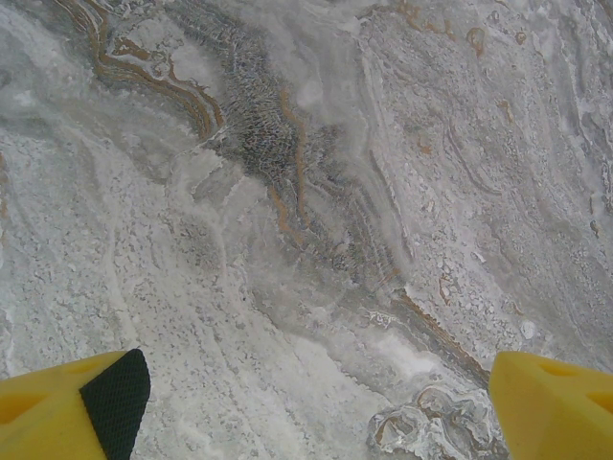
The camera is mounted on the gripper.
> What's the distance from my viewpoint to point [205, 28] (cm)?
16.3 cm.
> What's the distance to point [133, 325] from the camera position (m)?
0.148 m.
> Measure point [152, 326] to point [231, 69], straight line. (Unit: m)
0.114 m.
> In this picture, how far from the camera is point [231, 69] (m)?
0.166 m.
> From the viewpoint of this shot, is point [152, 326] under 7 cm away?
Nope.
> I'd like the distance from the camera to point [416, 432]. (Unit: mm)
187 mm.
